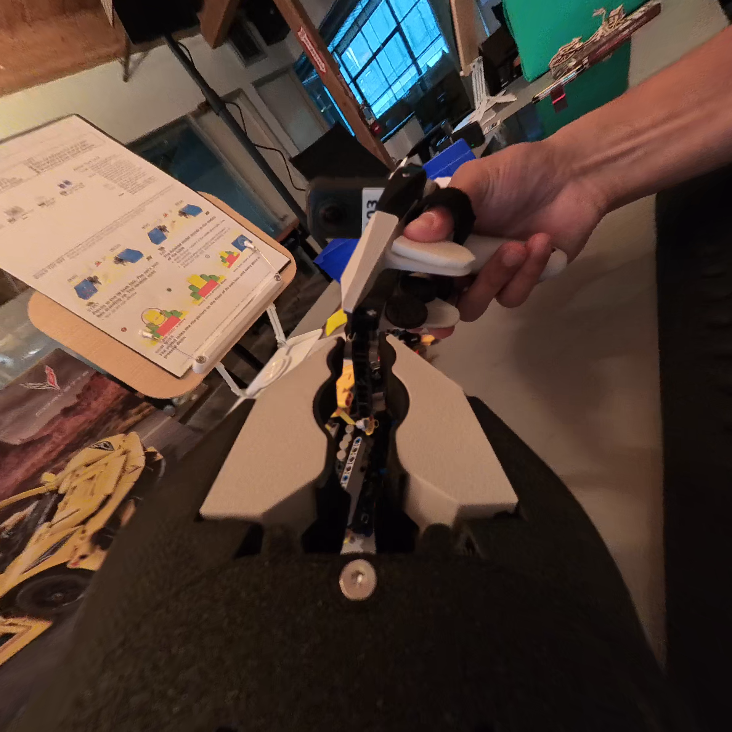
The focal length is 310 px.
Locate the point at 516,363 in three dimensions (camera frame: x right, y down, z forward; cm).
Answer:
(12.6, -0.2, 25.7)

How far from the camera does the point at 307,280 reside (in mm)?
4649

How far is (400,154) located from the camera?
4.702m

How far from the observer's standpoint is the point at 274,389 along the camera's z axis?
0.098 metres

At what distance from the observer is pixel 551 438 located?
198 mm

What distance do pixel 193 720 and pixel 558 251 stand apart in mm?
254

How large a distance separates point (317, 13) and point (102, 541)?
6532 mm

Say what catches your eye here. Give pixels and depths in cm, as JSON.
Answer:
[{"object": "box", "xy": [59, 495], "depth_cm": 35.8}, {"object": "instruction sheet", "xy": [138, 253], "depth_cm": 47.6}]

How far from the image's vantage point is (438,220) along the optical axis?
0.160 meters

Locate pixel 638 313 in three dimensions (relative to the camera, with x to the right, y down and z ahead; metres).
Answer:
(0.194, -0.037, 0.219)

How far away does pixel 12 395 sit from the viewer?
1.163ft

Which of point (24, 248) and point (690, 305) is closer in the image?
point (690, 305)

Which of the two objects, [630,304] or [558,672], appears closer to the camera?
[558,672]

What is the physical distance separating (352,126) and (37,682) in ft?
16.139

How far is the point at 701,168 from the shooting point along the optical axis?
7.77 inches

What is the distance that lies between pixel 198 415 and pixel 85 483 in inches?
141.34

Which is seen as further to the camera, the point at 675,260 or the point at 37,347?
the point at 37,347

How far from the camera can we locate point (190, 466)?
73 millimetres
